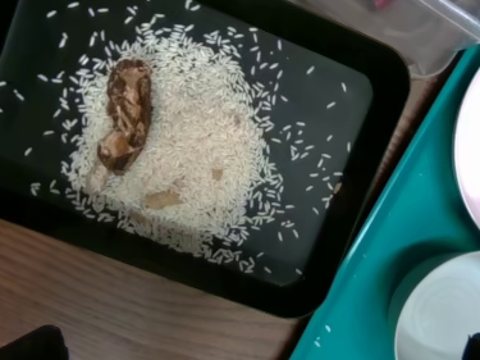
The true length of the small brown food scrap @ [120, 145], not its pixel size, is 7.4 cm.
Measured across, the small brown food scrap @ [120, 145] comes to 2.7 cm.
